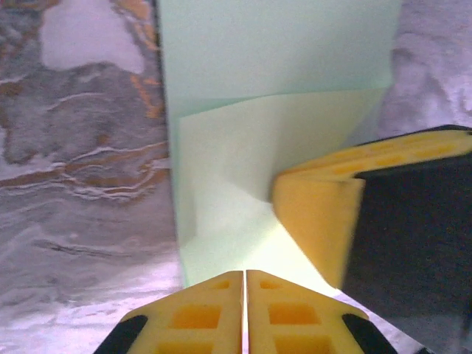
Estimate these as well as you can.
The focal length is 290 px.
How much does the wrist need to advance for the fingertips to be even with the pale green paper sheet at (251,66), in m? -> The pale green paper sheet at (251,66) is 0.026 metres ahead.
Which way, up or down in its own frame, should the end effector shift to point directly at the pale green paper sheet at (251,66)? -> For pointing at the pale green paper sheet at (251,66), the required vertical shift in the end effector's frame is up.
